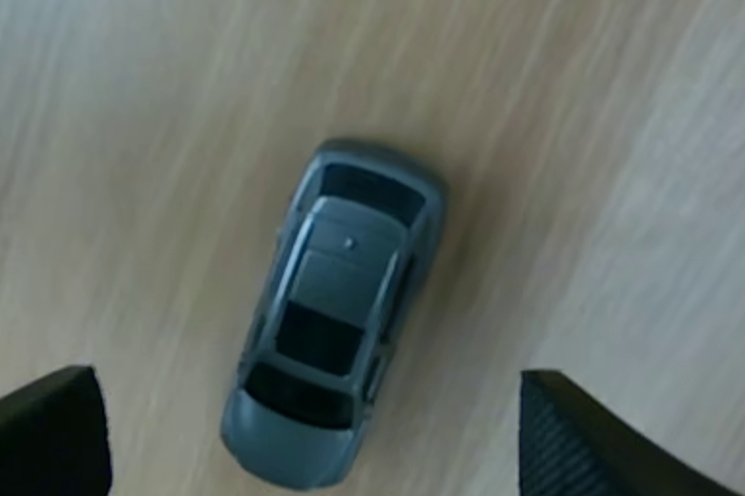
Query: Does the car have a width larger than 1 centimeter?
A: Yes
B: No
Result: A: Yes
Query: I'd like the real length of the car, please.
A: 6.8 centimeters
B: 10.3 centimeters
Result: A: 6.8 centimeters
